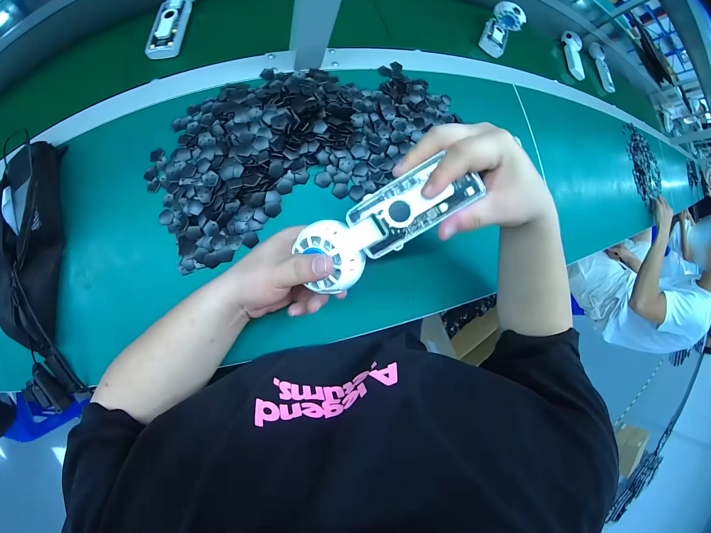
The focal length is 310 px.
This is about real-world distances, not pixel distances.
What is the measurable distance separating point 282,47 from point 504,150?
320 millimetres

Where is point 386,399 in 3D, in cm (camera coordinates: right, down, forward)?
(2.7, 10.8, 23.2)

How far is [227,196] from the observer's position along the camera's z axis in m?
0.304

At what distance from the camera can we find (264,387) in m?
0.248

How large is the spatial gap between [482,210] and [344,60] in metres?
0.298

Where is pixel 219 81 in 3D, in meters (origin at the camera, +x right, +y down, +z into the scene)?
(-0.166, -0.243, 0.312)

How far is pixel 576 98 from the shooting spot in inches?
19.13

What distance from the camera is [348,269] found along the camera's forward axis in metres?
0.250

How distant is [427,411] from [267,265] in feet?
0.584

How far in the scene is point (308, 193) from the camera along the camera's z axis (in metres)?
0.346

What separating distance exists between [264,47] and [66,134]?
0.312 meters

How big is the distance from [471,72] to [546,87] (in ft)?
0.695

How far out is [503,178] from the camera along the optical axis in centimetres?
20.3

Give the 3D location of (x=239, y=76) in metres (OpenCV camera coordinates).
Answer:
(-0.142, -0.250, 0.319)

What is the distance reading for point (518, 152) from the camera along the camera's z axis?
0.641ft

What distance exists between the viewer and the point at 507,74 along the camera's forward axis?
1.444 feet

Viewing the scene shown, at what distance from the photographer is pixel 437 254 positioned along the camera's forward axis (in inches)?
16.10
